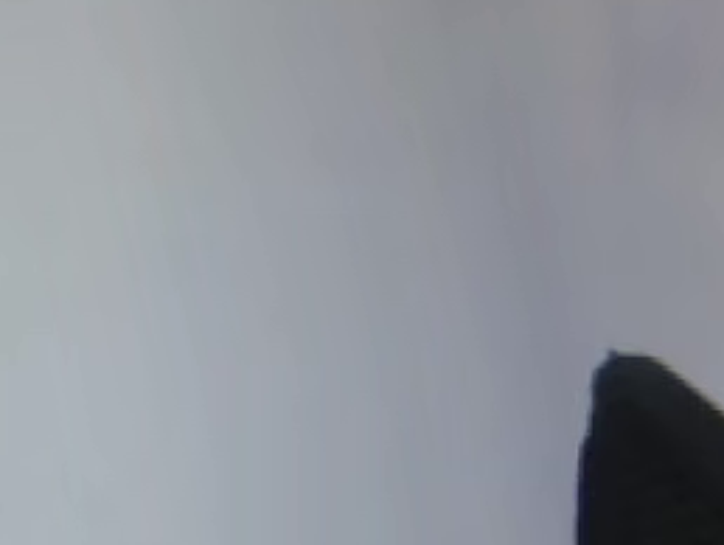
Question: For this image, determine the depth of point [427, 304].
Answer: Depth: 42.1 centimetres.

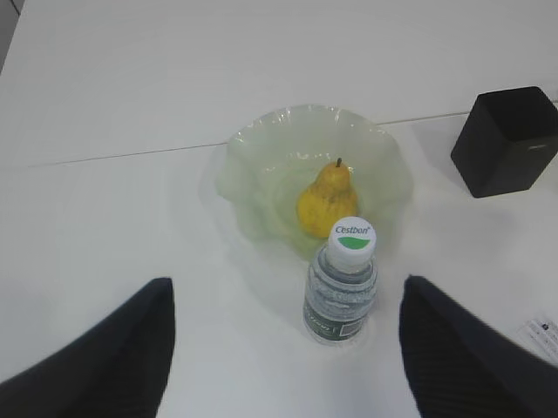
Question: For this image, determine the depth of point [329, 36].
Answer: Depth: 71.7 centimetres.

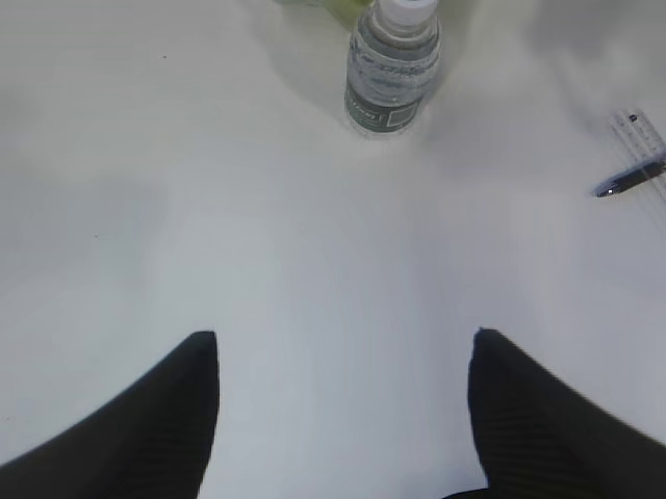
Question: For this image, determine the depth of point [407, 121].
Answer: Depth: 40.3 centimetres.

